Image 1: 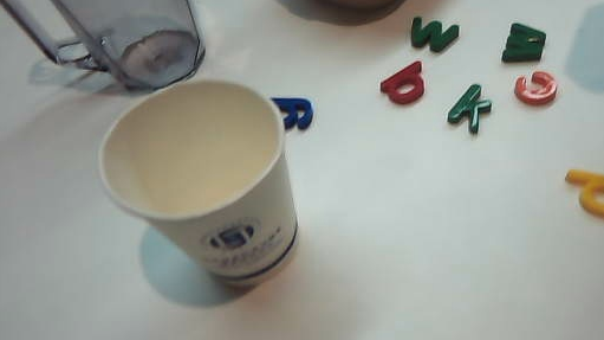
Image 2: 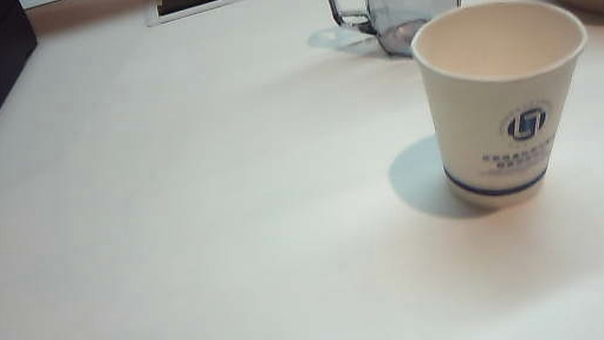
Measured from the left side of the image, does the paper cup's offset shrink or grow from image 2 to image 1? shrink
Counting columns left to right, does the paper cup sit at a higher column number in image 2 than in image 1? yes
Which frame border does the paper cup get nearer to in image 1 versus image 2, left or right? left
